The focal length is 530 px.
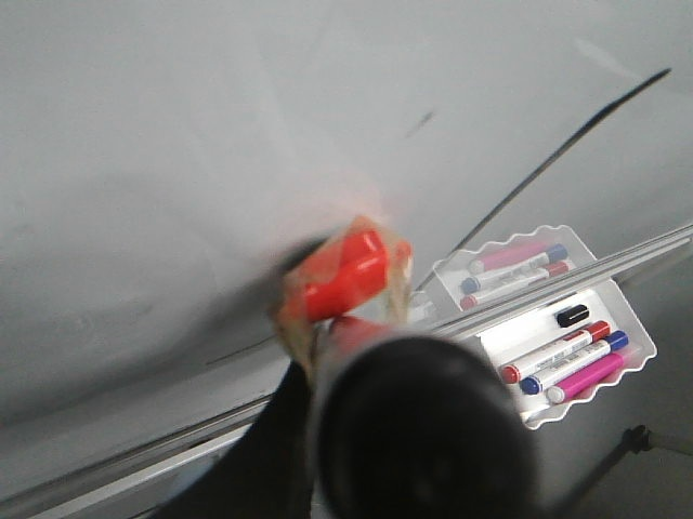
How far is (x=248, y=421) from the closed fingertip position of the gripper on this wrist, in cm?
12.2

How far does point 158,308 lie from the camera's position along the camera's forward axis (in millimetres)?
99

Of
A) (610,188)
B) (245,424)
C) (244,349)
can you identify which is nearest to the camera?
(244,349)

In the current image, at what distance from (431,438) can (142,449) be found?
0.15m

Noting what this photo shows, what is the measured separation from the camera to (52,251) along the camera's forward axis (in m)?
0.07

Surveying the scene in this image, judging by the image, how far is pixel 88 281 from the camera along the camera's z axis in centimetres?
8.0

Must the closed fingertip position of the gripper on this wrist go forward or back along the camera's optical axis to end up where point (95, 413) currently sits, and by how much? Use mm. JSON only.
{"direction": "forward", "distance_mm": 22}

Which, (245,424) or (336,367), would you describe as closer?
(336,367)

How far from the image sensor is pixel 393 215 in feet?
0.37

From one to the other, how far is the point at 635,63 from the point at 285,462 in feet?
0.31

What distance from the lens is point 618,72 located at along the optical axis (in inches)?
4.02

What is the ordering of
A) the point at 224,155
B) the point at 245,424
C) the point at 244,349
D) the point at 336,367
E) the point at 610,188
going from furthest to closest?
the point at 245,424 → the point at 610,188 → the point at 244,349 → the point at 336,367 → the point at 224,155

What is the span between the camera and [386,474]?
2.88 inches

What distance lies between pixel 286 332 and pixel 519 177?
67 millimetres

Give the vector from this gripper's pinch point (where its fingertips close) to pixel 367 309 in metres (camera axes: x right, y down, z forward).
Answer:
(0.005, -0.018, -0.006)

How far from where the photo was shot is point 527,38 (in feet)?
0.25

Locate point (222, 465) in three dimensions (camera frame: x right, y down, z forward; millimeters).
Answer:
(-16, 30, 71)

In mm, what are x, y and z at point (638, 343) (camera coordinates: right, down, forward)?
(289, 105, 536)

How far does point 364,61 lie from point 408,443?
2.05 inches

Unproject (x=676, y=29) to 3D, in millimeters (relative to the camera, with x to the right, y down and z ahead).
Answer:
(59, -38, 97)

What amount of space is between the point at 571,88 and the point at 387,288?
50mm

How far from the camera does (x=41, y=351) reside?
0.307 ft

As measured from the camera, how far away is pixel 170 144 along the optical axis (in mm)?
62

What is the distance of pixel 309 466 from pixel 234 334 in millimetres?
60

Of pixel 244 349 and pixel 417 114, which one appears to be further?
pixel 244 349

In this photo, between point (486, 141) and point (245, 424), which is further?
point (245, 424)

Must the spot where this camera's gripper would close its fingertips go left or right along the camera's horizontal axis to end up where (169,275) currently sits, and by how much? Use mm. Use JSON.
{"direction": "left", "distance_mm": 29}
